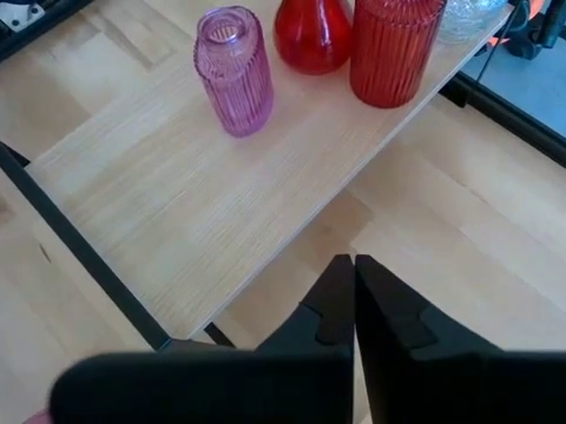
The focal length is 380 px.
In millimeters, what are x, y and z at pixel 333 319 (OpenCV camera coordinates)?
(9, 19, 68)

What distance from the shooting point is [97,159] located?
31.7 centimetres

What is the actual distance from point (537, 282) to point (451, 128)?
0.201 meters

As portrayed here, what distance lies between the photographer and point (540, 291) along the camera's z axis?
374 mm

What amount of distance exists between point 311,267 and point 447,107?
0.266 m

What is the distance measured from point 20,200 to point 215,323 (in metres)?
0.285

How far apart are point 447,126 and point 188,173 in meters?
0.324

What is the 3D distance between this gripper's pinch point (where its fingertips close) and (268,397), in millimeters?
75

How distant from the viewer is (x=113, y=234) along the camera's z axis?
0.957 ft

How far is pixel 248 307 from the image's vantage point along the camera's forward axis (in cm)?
40.8

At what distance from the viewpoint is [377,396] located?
0.265 feet

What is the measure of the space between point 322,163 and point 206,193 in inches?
3.58

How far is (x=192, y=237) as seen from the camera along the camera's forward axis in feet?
0.934

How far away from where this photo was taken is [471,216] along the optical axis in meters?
0.412

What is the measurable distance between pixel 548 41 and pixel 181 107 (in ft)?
4.343

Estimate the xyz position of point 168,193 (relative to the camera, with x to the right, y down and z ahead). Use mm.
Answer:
(-87, -14, 300)

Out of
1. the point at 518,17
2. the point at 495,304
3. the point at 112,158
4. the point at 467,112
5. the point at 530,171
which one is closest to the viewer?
the point at 112,158

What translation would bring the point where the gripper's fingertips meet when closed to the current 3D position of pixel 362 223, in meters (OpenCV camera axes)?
(0.069, -0.005, 0.317)

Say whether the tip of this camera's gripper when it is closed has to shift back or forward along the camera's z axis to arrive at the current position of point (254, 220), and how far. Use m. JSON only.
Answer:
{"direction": "forward", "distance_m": 0.176}

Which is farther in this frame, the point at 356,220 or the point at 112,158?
the point at 356,220

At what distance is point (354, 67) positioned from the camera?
0.290 metres

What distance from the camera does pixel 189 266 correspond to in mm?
277

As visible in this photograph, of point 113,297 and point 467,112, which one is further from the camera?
point 467,112

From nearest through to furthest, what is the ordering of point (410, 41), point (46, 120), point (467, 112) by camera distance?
point (410, 41)
point (467, 112)
point (46, 120)

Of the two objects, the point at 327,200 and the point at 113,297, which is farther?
the point at 327,200

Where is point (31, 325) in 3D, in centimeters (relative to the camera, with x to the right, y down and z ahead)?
(-26.4, 12.0, 42.7)

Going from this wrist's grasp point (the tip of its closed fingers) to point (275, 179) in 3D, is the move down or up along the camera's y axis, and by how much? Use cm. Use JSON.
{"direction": "up", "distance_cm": 4.2}
